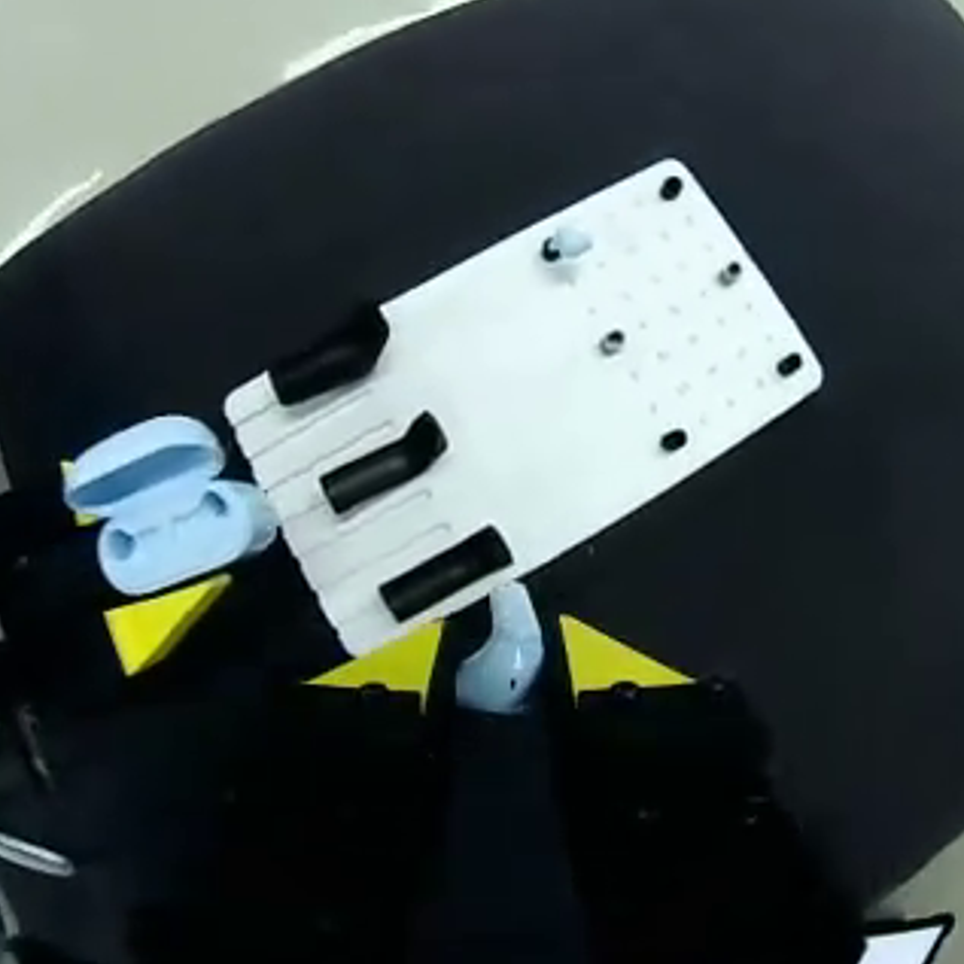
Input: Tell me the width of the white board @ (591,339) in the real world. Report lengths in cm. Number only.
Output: 15.8
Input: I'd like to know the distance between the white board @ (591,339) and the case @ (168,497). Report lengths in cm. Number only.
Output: 23.3
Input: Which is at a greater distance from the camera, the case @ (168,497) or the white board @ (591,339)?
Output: white board
